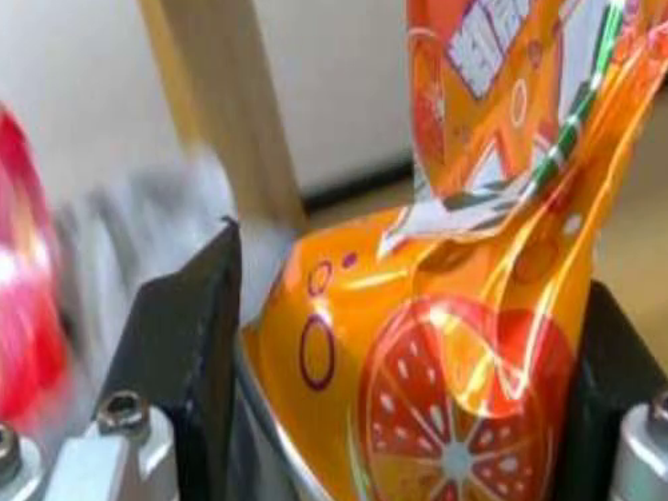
In camera coordinates, the surface at (341, 50) has a depth of 1119 mm.
The segment joining the surface at (84, 243) and the surface at (341, 50) has a length of 811 mm.
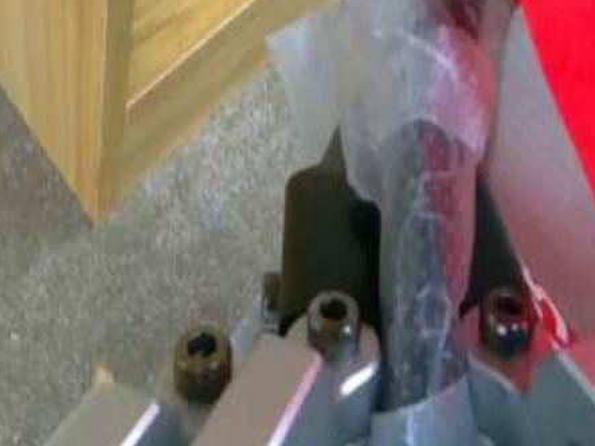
In camera coordinates, the surface at (59, 340) has a depth of 376 mm.
The segment joining the surface at (165, 190) and the surface at (14, 227) has a length of 90 mm.
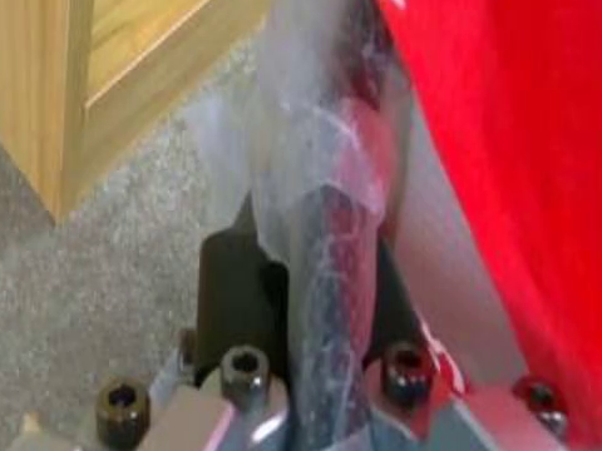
In camera coordinates, the surface at (152, 53) has a depth of 351 mm.
The segment joining the surface at (73, 118) and the surface at (77, 218) has a length of 91 mm.
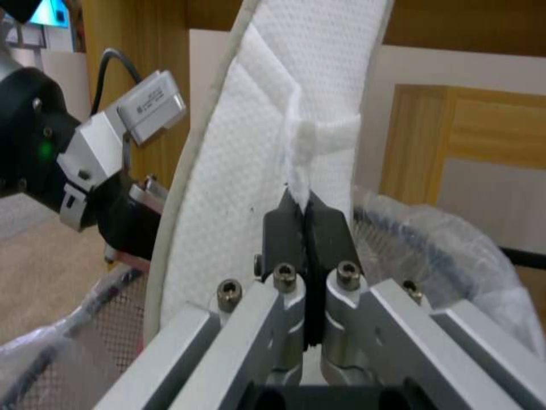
In camera coordinates, the surface at (13, 108) has a depth of 161 mm.
The segment joining the surface at (127, 31) and the surface at (530, 239) has a length of 1471 mm.
